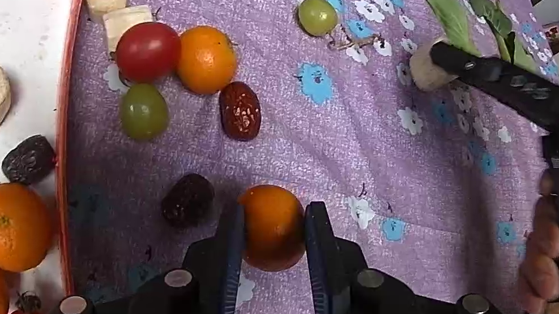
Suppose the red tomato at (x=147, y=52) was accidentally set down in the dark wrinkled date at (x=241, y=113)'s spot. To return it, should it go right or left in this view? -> left
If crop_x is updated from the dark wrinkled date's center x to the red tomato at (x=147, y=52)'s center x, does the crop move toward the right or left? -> left
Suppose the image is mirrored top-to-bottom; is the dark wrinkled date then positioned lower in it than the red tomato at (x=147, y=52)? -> no
